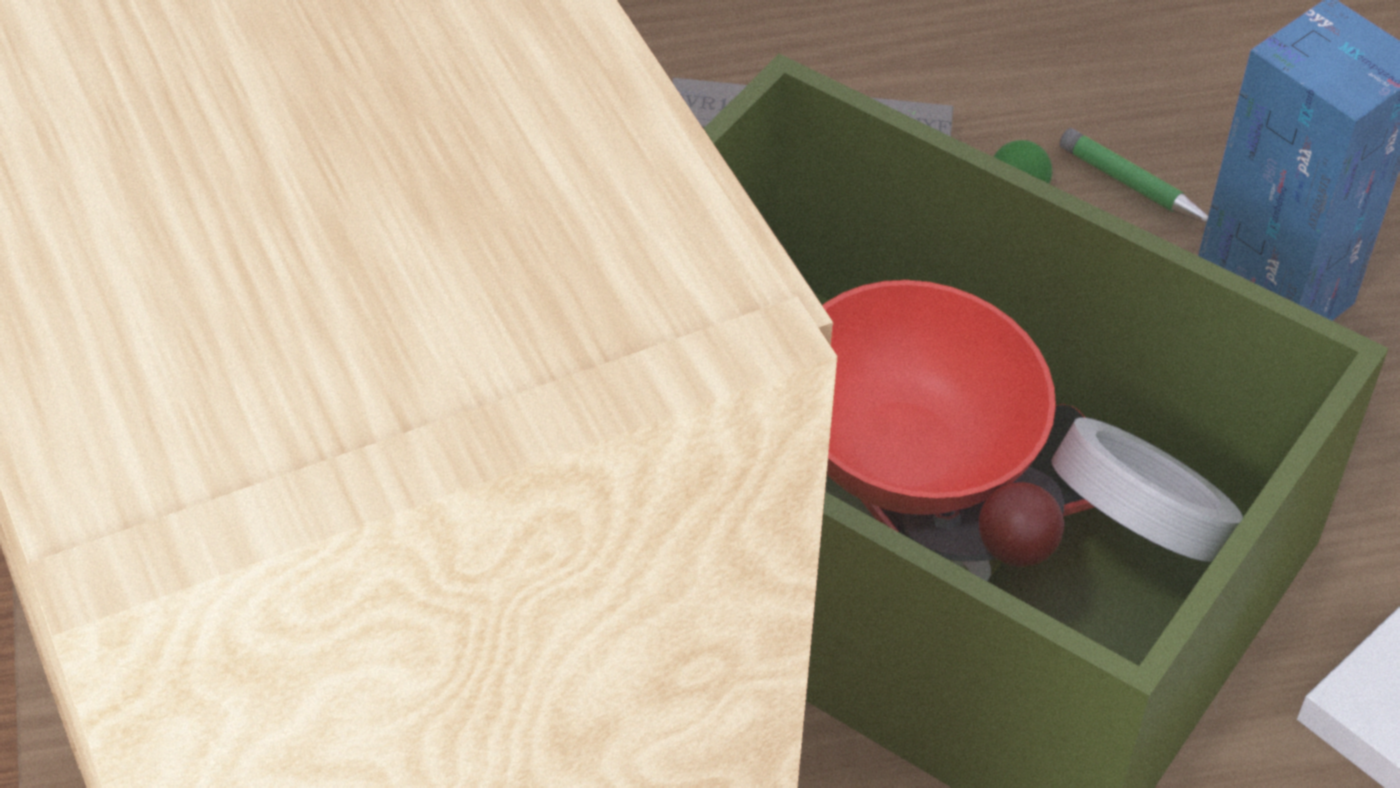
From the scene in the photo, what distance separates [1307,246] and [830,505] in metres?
0.386

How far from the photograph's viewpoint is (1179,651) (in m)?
1.137

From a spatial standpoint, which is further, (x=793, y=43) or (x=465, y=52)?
(x=793, y=43)

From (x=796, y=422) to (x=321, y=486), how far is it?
96mm

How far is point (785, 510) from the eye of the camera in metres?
0.504

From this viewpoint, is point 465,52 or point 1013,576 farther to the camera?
point 1013,576

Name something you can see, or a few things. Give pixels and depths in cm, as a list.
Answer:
- box (1309,160): 136.6 cm
- marker (1129,174): 155.8 cm

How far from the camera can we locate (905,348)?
132.9cm

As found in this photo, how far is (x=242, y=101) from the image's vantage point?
51.5 cm

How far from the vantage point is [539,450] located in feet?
1.495

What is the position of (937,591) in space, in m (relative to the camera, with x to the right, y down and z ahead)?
(0.114, 0.095, 1.170)

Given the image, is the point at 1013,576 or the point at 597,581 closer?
the point at 597,581

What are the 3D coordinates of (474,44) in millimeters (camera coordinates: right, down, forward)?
(-49, -76, 527)

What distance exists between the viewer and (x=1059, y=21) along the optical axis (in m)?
1.668

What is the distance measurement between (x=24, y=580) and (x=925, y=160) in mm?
731

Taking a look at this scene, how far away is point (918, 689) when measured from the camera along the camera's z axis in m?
1.239

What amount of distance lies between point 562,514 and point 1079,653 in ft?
2.307

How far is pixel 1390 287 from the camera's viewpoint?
1.516 m
